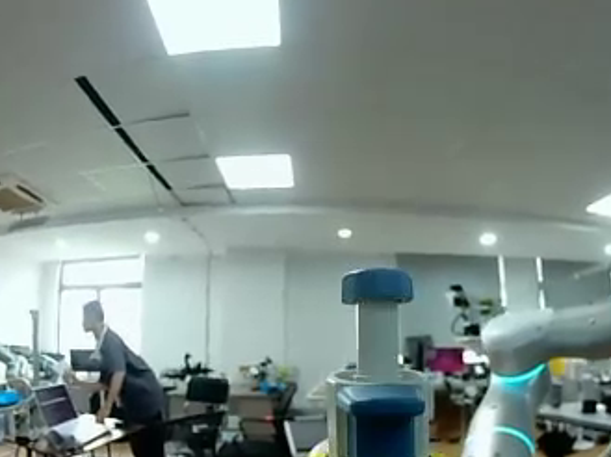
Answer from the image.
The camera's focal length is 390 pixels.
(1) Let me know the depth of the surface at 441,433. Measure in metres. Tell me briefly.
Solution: Its depth is about 4.16 m.
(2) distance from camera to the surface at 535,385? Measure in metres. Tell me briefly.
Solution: Estimated at 0.50 m.
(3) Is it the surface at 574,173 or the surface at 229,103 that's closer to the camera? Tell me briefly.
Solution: The surface at 229,103 is nearer.
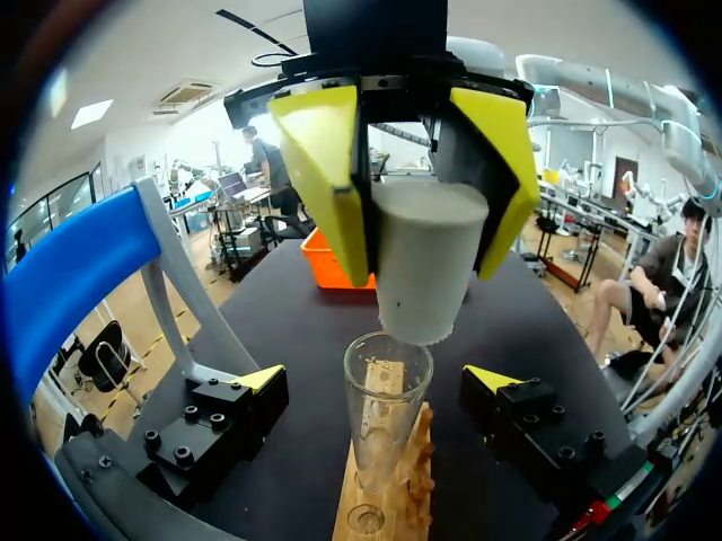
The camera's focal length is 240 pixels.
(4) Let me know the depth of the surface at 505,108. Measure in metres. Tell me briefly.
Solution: Its depth is about 0.07 m.
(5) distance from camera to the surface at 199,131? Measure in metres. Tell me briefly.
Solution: Estimated at 3.31 m.
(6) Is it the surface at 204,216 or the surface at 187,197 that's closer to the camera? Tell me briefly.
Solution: The surface at 187,197 is nearer.
